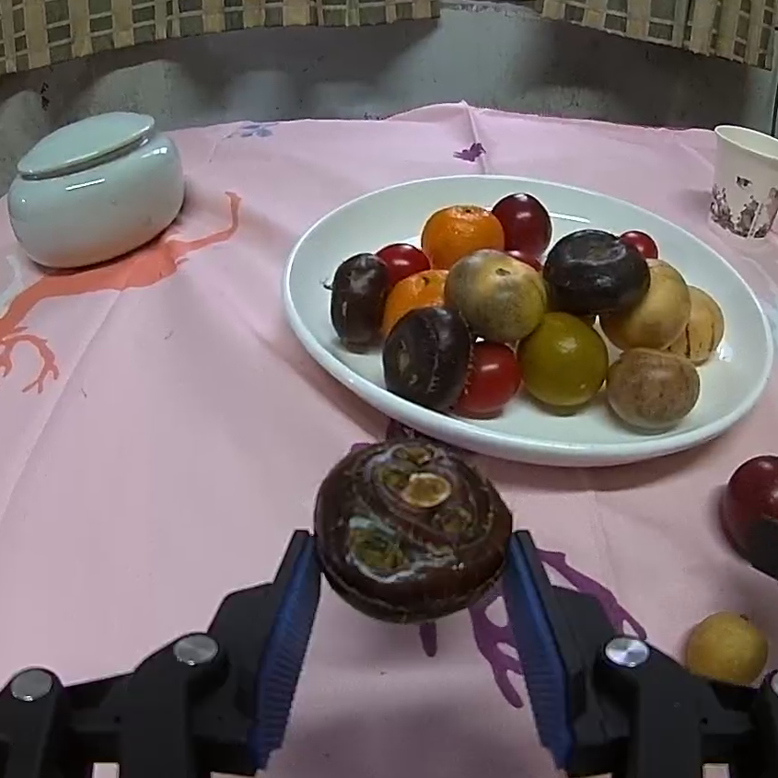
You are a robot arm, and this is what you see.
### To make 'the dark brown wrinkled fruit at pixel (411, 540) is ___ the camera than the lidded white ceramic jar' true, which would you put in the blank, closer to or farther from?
Closer to

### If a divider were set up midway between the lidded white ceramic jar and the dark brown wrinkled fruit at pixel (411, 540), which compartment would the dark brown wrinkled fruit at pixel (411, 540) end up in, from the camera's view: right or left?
Right

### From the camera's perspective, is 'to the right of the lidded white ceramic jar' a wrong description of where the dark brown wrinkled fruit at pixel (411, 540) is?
No

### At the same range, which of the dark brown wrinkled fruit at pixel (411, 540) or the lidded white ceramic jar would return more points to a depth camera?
The lidded white ceramic jar

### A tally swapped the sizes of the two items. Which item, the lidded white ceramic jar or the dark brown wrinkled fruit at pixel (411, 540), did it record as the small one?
The lidded white ceramic jar

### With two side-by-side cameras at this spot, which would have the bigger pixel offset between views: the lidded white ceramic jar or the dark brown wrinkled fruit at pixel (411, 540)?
The dark brown wrinkled fruit

